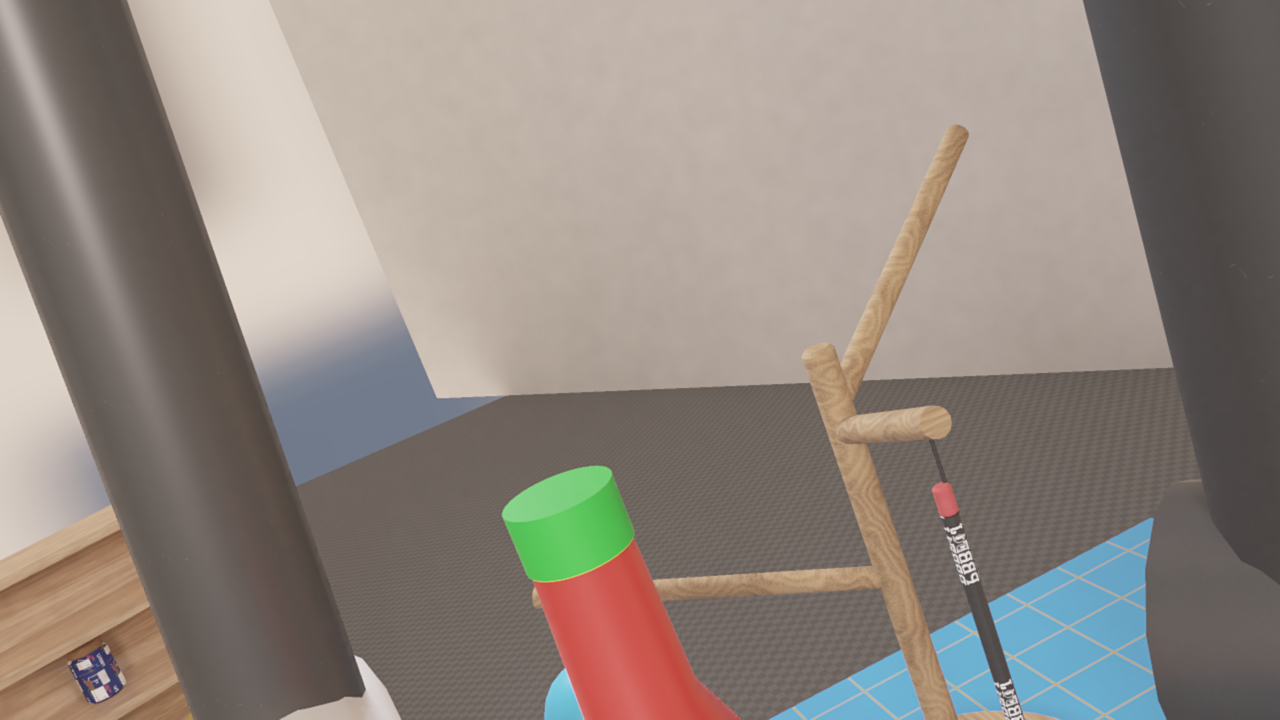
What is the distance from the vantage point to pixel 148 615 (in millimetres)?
2032

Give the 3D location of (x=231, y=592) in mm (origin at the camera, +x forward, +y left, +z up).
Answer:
(386, 139, -79)

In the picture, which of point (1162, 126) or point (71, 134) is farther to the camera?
point (71, 134)

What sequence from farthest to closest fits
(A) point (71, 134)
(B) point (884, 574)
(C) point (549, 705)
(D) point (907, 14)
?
(D) point (907, 14) > (C) point (549, 705) > (B) point (884, 574) > (A) point (71, 134)

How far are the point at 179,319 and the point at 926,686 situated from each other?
365mm

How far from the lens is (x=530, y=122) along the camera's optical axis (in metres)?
4.107

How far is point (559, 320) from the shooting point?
4499mm

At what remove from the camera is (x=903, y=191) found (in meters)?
3.082

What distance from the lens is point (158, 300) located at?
37.0 centimetres

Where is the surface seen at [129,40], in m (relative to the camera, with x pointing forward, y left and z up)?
(0.374, 0.168, 0.105)

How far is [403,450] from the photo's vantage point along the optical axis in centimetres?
474.1

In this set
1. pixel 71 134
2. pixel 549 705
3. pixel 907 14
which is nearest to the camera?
pixel 71 134

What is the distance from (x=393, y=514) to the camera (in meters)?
3.907

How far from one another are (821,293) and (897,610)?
2.977m

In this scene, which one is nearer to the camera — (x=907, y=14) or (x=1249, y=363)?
(x=1249, y=363)

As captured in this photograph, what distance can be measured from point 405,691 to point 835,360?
2275 millimetres

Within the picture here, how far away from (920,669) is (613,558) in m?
0.295

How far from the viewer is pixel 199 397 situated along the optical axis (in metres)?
0.378

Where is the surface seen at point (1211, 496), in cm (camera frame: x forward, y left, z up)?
(32.3, -16.3, -3.9)

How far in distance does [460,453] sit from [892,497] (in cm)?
216.7

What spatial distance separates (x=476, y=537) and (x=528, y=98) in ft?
5.304

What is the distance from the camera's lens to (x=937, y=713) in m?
0.533

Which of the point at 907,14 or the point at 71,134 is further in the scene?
the point at 907,14
